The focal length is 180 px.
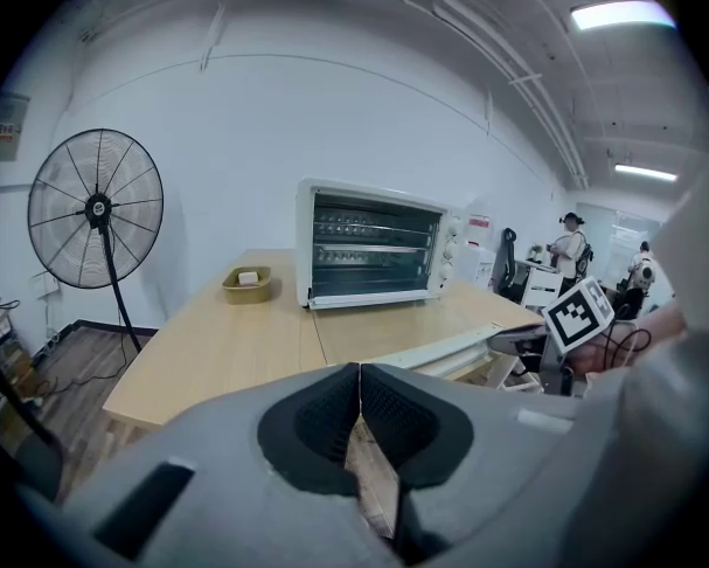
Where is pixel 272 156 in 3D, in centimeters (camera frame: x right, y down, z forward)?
(-51.7, -79.6, 89.9)

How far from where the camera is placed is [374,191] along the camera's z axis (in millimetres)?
322

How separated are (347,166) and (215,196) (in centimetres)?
88.4

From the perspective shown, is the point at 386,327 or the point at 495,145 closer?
the point at 386,327

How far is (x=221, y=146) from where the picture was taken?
76.8cm

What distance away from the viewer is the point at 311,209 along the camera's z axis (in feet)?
0.992

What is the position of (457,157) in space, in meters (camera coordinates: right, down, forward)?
(0.944, -1.168, 1.263)

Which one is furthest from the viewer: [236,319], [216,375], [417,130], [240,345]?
[417,130]

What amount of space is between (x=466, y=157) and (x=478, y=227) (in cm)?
70.5

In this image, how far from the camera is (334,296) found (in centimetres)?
39.3

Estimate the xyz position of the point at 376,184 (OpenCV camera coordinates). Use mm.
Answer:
(158, -723, 1162)

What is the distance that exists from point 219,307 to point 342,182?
38.3 cm

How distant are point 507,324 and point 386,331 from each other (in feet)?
1.151

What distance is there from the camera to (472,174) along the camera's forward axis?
1.368m

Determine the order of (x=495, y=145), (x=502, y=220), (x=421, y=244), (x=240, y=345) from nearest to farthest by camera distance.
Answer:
1. (x=240, y=345)
2. (x=421, y=244)
3. (x=495, y=145)
4. (x=502, y=220)

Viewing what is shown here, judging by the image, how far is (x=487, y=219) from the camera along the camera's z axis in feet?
4.307

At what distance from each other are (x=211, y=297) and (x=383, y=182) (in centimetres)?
125.2

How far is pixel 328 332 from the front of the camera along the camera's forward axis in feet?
1.060

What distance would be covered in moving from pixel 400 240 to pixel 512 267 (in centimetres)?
235.8

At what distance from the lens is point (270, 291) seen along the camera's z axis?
1.415 feet

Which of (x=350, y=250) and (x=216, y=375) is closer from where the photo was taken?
(x=216, y=375)

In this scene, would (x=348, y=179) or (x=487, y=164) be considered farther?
(x=487, y=164)

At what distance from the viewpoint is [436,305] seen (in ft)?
1.537
